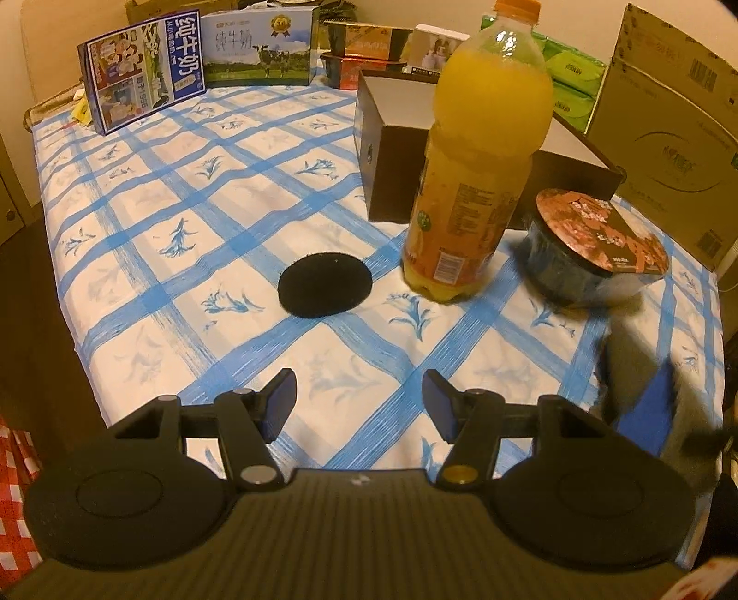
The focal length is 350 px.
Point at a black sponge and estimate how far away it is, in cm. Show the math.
Position in the image: (324, 284)
Endpoints: (278, 292), (371, 276)
Size in pixels = sqrt((371 - 278)^2 + (292 - 276)^2) = 94 px
Actual size ≈ 8.9 cm
Distance = focal length * actual size / size in pixels = 350 * 8.9 / 94 = 33.1 cm
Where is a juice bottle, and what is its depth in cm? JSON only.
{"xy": [493, 103], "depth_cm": 18.4}
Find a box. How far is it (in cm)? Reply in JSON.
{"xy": [270, 45], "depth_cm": 63.0}
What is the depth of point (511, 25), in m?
0.16
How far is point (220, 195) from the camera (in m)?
0.40
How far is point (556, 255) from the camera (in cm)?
28.8
